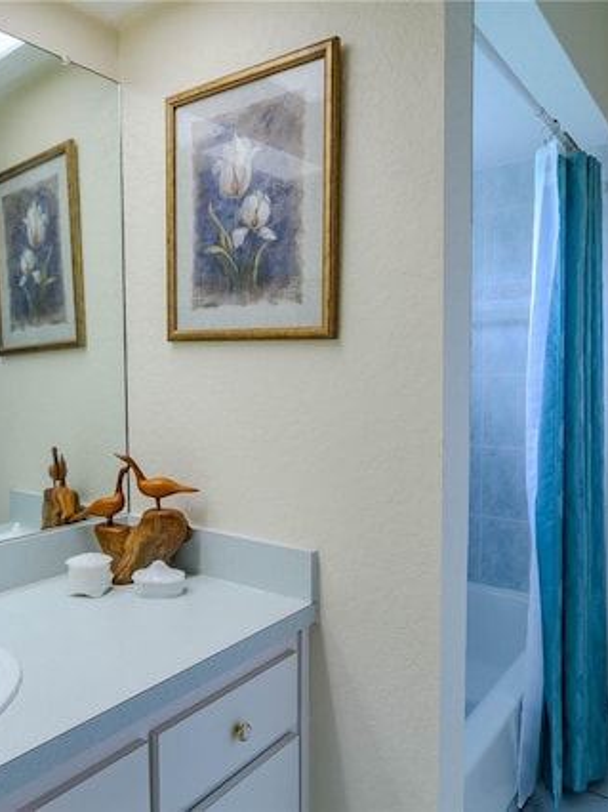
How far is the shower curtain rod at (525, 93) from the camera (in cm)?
162.7
